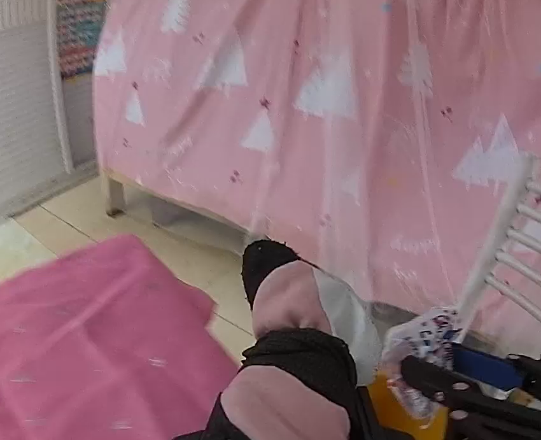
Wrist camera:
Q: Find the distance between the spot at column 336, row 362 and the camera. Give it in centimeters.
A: 10.4 cm.
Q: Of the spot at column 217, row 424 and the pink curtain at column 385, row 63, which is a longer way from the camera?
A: The pink curtain at column 385, row 63.
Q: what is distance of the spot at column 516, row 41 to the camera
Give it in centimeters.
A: 79.3 cm.
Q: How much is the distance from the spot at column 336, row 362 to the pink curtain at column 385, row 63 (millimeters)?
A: 1030 mm.
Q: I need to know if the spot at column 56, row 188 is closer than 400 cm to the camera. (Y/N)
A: Y.
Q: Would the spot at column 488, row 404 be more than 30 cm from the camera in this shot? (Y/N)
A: N.
